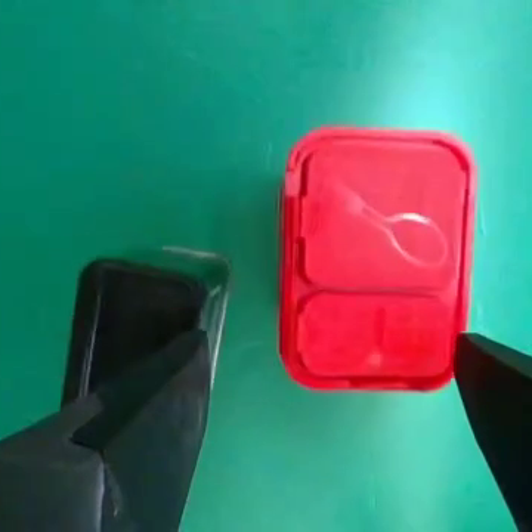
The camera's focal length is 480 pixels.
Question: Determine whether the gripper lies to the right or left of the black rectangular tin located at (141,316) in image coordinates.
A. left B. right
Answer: B. right

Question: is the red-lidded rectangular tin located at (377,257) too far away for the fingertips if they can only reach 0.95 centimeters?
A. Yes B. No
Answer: A. Yes

